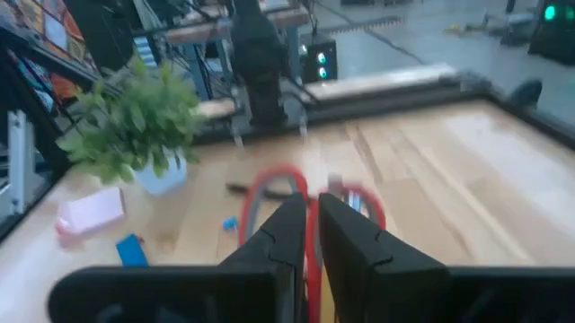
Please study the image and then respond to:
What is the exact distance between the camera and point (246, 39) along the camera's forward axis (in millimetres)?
417

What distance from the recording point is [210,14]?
69.63 inches

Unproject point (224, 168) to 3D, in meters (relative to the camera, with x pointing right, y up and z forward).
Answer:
(-0.092, -0.011, 0.433)

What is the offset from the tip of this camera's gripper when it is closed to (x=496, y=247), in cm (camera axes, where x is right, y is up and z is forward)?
(17.9, -6.0, 15.3)

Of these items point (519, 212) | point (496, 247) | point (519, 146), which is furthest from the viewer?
point (519, 146)

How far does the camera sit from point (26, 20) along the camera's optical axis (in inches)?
109.61

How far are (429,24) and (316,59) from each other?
2.54m

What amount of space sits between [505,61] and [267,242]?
3.47 meters

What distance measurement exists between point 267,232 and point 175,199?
34.9 cm

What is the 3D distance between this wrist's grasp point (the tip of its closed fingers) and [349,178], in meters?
0.27

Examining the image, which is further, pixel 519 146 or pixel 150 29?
pixel 150 29

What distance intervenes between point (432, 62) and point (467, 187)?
307.8cm

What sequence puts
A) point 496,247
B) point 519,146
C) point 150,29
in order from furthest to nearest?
1. point 150,29
2. point 519,146
3. point 496,247

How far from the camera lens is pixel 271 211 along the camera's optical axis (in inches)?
13.63

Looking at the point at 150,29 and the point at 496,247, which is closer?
the point at 496,247

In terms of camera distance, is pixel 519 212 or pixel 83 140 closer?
pixel 519 212

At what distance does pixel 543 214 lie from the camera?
0.927 ft

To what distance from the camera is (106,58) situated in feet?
11.44

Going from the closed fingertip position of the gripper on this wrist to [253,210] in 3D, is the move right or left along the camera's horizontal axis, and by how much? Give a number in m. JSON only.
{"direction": "left", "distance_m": 0.028}

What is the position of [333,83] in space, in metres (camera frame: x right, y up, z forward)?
(0.102, 0.165, 0.630)

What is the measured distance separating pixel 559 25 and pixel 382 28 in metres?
2.02

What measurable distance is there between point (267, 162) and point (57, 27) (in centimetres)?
387.5

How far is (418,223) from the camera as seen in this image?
0.977 ft

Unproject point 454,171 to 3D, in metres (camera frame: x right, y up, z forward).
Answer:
(0.203, -0.014, 0.353)

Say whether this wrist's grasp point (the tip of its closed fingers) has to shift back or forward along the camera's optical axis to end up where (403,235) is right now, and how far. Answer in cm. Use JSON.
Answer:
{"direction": "forward", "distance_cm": 17.9}

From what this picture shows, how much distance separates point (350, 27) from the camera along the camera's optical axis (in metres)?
4.33

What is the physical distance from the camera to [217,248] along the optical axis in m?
0.31
